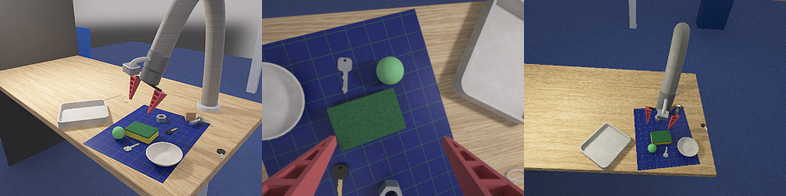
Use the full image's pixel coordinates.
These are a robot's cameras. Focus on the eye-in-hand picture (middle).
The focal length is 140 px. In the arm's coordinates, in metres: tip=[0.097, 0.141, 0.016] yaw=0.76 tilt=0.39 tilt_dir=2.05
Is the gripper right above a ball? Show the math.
Ball: at (389, 70)
Where the gripper would land: (384, 124)
Gap right in the picture ≈ 0.006 m
Gap up in the picture ≈ 0.073 m
Picture right, in the arm's axes = (cos(yaw), sin(yaw)) = (cos(0.76), sin(0.76)) = (0.725, 0.689)
Picture up, in the arm's axes = (-sin(yaw), cos(yaw)) = (-0.689, 0.725)
Move = gap right × picture right + gap up × picture up = 0.006 × (0.725, 0.689) + 0.073 × (-0.689, 0.725) = (-0.046, 0.057) m
Target = tip + move = (0.097, 0.141) + (-0.046, 0.057) = (0.051, 0.198) m
Distance to move = √((-0.046)² + 0.057²) = 0.073 m
Lined up (within 0.02 m)? 0.073 ≥ 0.02, so no
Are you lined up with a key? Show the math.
Key: at (345, 69)
Where the gripper would land: (384, 124)
Gap right in the picture ≈ -0.058 m
Gap up in the picture ≈ 0.078 m
Picture right, in the arm's axes = (cos(yaw), sin(yaw)) = (cos(0.76), sin(0.76)) = (0.725, 0.689)
Picture up, in the arm's axes = (-sin(yaw), cos(yaw)) = (-0.689, 0.725)
Move = gap right × picture right + gap up × picture up = -0.058 × (0.725, 0.689) + 0.078 × (-0.689, 0.725) = (-0.096, 0.017) m
Target = tip + move = (0.097, 0.141) + (-0.096, 0.017) = (0.001, 0.158) m
Distance to move = √((-0.096)² + 0.017²) = 0.097 m
Lined up (within 0.02 m)? 0.097 ≥ 0.02, so no
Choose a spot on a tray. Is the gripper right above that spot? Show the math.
Tray: at (513, 61)
Where the gripper would land: (384, 124)
Gap right in the picture ≈ 0.232 m
Gap up in the picture ≈ 0.105 m
Picture right, in the arm's axes = (cos(yaw), sin(yaw)) = (cos(0.76), sin(0.76)) = (0.725, 0.689)
Picture up, in the arm's axes = (-sin(yaw), cos(yaw)) = (-0.689, 0.725)
Move = gap right × picture right + gap up × picture up = 0.232 × (0.725, 0.689) + 0.105 × (-0.689, 0.725) = (0.096, 0.236) m
Target = tip + move = (0.097, 0.141) + (0.096, 0.236) = (0.193, 0.377) m
Distance to move = √(0.096² + 0.236²) = 0.255 m
Lined up (within 0.02 m)? 0.255 ≥ 0.02, so no
